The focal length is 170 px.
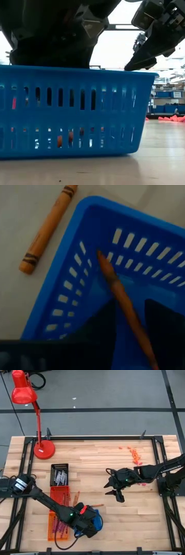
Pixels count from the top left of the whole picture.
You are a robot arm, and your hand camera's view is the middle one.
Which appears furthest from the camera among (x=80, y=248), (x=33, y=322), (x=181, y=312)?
(x=181, y=312)

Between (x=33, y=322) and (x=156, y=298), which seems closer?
(x=33, y=322)

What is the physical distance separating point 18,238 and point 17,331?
6.9 centimetres

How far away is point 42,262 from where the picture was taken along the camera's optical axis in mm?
132

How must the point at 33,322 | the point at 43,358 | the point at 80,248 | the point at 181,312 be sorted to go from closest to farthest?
the point at 43,358, the point at 33,322, the point at 80,248, the point at 181,312

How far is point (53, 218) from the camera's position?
0.134 m

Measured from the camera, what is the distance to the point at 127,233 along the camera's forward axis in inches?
3.27

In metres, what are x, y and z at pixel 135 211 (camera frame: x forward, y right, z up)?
(0.073, 0.019, 0.030)

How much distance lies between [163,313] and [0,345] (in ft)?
0.217

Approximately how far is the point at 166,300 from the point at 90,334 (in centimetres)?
8.6

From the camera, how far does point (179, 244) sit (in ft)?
0.254

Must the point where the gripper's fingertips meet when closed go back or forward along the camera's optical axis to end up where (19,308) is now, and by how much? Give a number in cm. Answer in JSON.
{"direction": "forward", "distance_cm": 1.9}

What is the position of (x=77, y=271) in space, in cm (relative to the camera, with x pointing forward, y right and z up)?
(8.6, -0.7, 0.3)

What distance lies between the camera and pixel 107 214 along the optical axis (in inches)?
3.00

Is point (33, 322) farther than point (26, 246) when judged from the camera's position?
No

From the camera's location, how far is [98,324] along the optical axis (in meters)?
0.070

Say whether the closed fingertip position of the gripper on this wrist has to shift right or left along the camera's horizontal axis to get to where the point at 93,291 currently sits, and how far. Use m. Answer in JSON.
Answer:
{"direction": "left", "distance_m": 0.025}

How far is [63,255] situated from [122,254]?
44 millimetres

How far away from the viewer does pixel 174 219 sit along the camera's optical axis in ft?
0.462

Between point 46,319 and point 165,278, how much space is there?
8.5cm

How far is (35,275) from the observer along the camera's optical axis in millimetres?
130

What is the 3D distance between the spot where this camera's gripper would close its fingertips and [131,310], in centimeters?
0.6

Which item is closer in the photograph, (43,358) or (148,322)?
(43,358)

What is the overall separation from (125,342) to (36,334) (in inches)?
2.96

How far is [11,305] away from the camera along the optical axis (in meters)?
0.126

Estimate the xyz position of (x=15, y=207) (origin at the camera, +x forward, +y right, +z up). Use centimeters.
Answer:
(14.2, -6.0, 5.5)

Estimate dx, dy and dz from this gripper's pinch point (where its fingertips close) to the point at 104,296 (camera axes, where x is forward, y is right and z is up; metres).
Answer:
(0.018, -0.017, 0.006)
